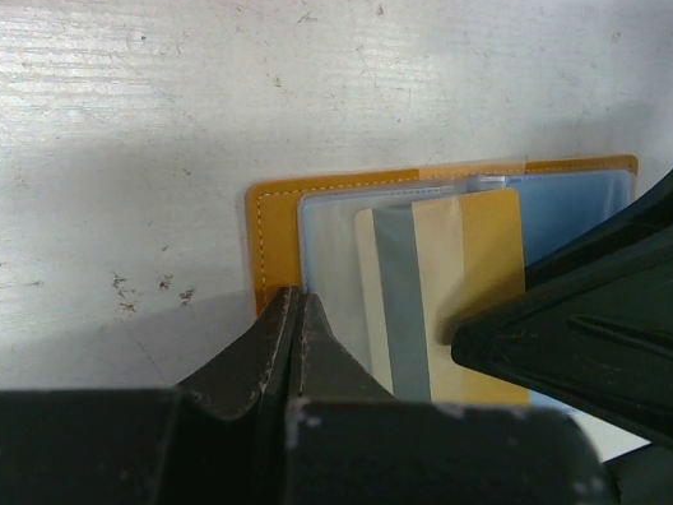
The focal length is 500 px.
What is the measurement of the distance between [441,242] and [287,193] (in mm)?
53

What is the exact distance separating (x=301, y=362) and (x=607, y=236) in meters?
0.119

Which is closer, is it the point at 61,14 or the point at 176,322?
the point at 61,14

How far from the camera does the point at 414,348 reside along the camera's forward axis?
16.8 centimetres

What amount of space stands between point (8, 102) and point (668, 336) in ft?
0.574

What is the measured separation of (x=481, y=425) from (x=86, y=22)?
12.8 cm

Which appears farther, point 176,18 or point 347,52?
point 347,52

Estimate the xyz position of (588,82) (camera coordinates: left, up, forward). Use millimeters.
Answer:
(-96, 65, 194)

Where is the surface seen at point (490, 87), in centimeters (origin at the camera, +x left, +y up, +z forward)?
(-5.3, 5.7, 17.4)

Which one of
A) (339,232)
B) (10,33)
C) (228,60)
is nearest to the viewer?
(10,33)

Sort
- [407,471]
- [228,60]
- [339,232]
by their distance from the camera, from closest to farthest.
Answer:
[407,471] < [228,60] < [339,232]

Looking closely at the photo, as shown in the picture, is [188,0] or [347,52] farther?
[347,52]

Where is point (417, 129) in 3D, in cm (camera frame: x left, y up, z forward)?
(-2.6, 4.0, 16.4)

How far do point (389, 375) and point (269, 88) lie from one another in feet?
0.322

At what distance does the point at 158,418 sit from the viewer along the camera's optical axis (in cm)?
3.4

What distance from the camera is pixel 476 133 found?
0.175 m

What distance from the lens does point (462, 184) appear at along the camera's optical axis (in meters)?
0.174

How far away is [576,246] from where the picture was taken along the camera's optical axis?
167 mm

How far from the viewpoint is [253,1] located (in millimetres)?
133

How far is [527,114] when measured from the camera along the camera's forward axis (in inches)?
7.22

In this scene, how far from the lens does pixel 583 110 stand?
0.195 m

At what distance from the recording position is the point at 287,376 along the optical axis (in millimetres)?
87

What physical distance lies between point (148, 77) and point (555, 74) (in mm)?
143
